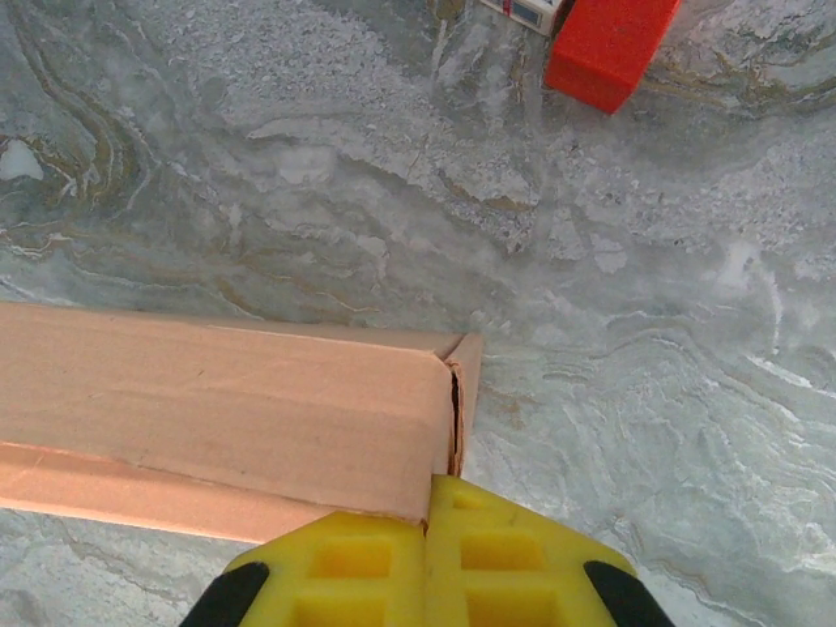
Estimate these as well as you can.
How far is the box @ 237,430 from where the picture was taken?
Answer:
9.2 cm
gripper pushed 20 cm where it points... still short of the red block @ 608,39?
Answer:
No
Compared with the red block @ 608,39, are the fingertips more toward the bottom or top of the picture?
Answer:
Bottom
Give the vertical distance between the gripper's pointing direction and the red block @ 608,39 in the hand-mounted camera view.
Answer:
8.2 cm up
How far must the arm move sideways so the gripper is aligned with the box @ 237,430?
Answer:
3.4 cm to the left
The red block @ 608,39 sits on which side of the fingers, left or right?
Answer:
Right
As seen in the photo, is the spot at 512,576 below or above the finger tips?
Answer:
Below
